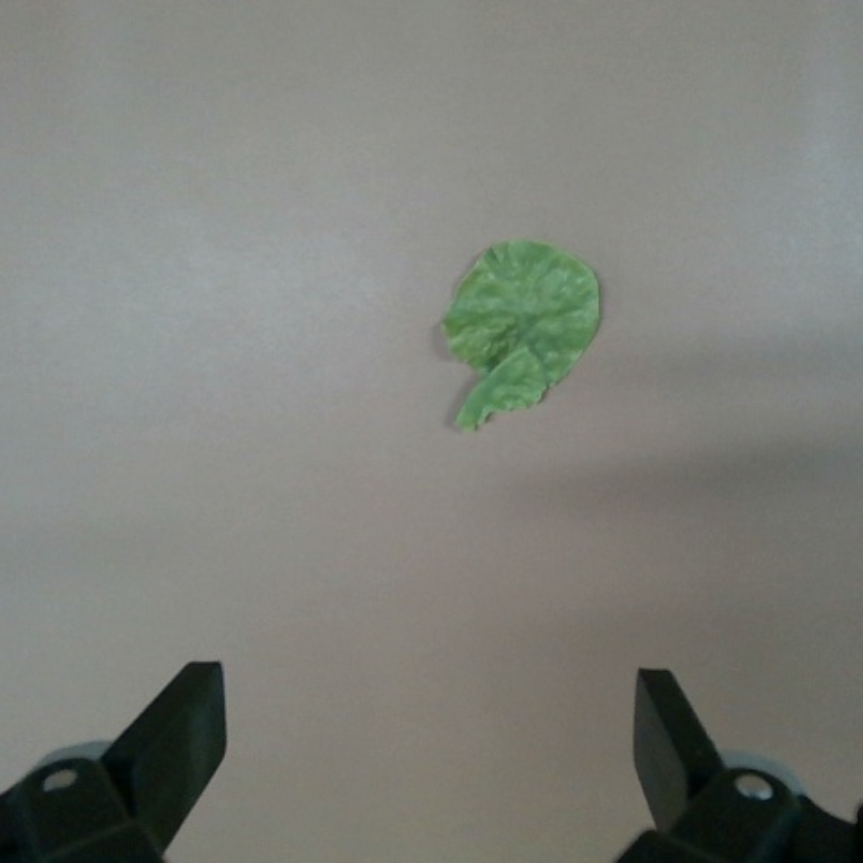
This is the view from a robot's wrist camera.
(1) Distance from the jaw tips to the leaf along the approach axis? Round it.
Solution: The leaf: 36 centimetres.
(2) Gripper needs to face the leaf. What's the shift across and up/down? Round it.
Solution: Translate 5 centimetres right and 12 centimetres up.
